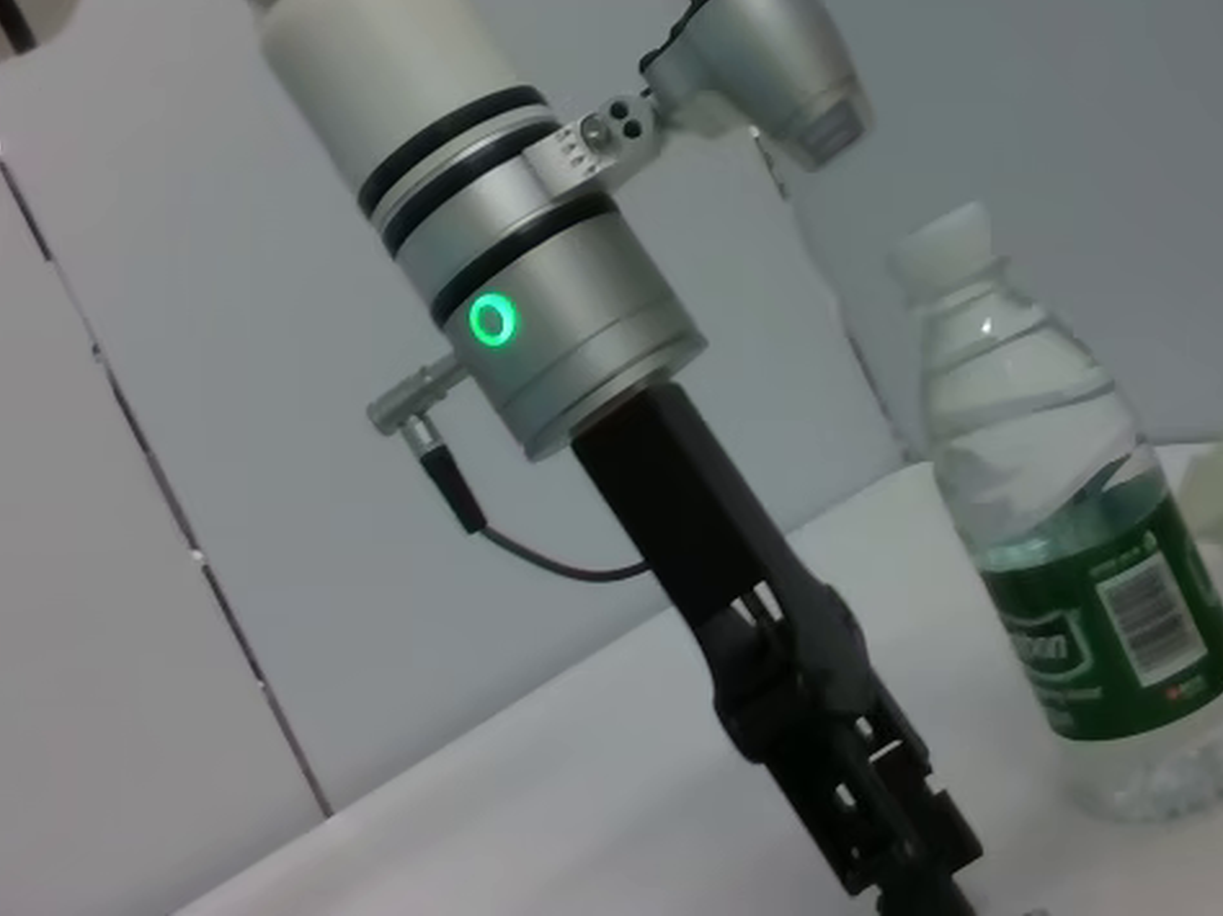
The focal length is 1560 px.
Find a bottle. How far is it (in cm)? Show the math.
Position in the image: (1053, 483)
Opposite edges: (942, 219), (1196, 809)
Apparent size = sqrt((1196 - 942)**2 + (809 - 219)**2) = 642 px
True size ~ 17.5 cm
Depth = focal length * true size / apparent size = 1560 * 17.5 / 642 = 42.5 cm
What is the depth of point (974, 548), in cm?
44.2
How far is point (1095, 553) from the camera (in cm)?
42.1
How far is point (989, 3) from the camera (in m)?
0.74
